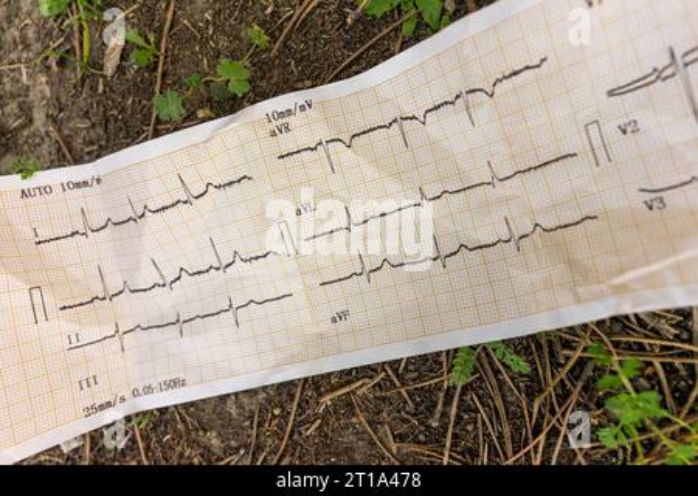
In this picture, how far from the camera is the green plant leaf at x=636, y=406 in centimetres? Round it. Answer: 28
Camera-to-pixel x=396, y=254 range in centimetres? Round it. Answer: 30
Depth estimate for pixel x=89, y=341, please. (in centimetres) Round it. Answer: 32
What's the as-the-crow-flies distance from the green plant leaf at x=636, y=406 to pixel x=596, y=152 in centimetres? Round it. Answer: 8
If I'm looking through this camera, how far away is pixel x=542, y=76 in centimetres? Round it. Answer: 28
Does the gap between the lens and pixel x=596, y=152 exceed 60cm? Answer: No
